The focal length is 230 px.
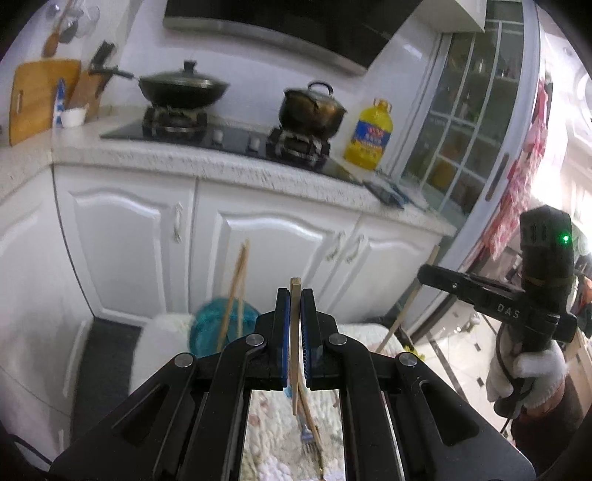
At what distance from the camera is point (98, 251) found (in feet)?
1.642

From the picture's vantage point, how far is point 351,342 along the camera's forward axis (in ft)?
0.258

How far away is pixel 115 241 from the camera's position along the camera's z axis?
19.67 inches

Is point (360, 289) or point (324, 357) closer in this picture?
point (324, 357)

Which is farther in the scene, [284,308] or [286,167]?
[286,167]

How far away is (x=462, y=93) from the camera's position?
685mm

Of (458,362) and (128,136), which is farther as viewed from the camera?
(458,362)

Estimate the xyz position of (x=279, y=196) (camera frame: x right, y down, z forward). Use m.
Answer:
(-0.031, -0.109, 0.538)

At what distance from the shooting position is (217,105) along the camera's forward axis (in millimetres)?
828

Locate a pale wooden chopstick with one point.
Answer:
[295, 333]

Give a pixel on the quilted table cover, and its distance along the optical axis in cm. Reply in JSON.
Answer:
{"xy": [274, 426], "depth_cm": 28.0}

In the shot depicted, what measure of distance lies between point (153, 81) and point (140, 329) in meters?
0.909

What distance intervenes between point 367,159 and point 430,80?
64.7 cm

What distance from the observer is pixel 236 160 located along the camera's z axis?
0.478 m

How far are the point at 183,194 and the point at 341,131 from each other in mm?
845

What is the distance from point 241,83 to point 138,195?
681mm

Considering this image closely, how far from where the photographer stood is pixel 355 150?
0.960 meters

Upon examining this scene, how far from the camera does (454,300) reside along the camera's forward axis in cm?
96.1

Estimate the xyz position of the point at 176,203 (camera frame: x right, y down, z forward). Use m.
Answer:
(-0.276, -0.091, 0.486)
